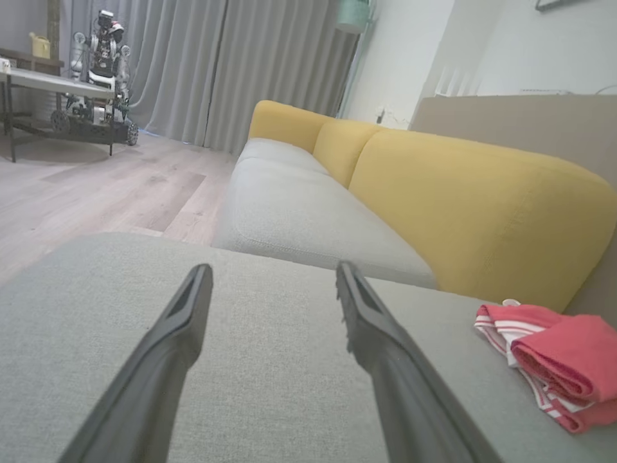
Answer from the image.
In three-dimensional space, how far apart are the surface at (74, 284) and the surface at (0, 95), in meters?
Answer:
2.45 meters
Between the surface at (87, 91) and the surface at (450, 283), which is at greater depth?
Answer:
The surface at (87, 91)
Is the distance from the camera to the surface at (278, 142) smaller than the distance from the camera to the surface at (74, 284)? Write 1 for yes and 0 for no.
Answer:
0
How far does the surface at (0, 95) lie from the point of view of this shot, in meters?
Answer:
1.75 meters
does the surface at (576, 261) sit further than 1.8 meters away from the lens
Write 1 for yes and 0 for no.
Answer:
0
